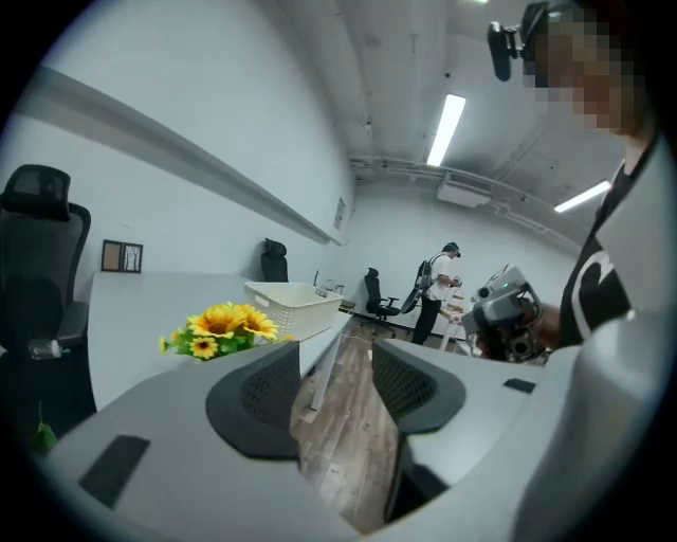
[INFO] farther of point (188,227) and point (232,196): point (232,196)
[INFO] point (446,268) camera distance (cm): 183
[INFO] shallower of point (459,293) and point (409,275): point (459,293)
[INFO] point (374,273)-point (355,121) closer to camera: point (355,121)
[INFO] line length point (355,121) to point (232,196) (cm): 198
